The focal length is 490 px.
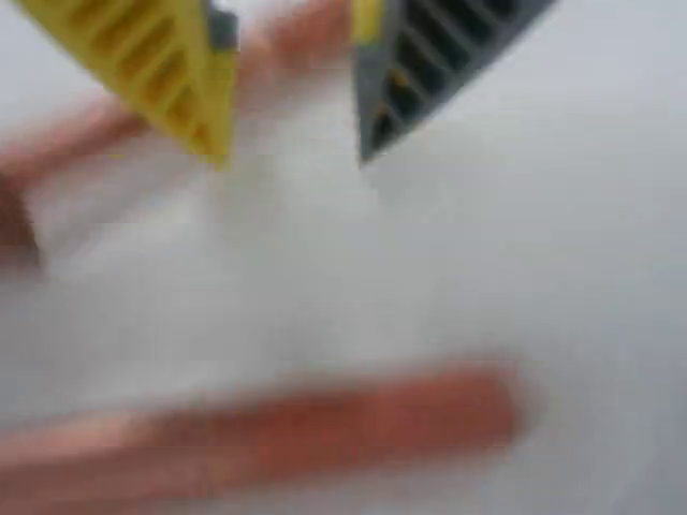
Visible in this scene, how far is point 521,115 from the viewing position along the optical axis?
4.81 inches

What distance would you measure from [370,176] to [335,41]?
3.4cm

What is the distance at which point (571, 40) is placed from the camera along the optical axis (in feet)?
0.382

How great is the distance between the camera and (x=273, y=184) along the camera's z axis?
12.4 cm

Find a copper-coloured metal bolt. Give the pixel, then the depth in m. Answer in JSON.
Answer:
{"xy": [295, 48], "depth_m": 0.106}

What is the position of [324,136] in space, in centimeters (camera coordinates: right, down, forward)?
(-0.2, -2.8, 12.1)

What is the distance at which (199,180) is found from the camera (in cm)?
12.2

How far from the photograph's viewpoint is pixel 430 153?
125 millimetres

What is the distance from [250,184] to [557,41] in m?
0.081

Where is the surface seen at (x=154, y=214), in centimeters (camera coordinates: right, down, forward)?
(-4.5, -1.0, 12.5)

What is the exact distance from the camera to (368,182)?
0.414 feet

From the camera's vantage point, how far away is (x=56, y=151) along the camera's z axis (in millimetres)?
106

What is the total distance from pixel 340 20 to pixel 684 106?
0.092 m

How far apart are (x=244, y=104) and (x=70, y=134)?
38mm

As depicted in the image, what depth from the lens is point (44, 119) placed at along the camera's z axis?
0.113 metres
